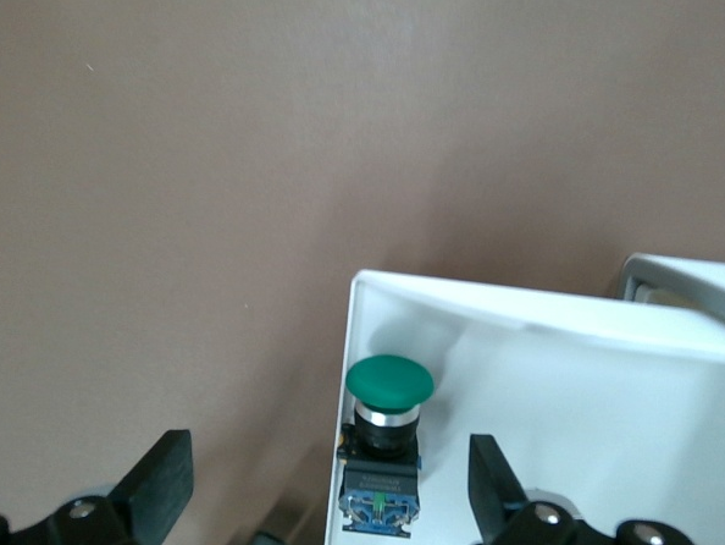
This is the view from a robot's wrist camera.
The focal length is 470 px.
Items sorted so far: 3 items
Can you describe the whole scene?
A white bin sits on a plain brownish surface, with a green mushroom-head push button inside it near one corner. Two black gripper fingers with metal screws reach in from the bottom of the view. Part of another pale object with a grey edge is visible behind the bin on the right.
Estimate the true distance between the spot at 236,452 and the button @ 383,447. Answer in centimeters.
16.8
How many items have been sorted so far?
3 items
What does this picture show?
A gripper's black fingers are near a push button standing in a white bin.
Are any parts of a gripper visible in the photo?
Yes, black gripper fingers can be seen.
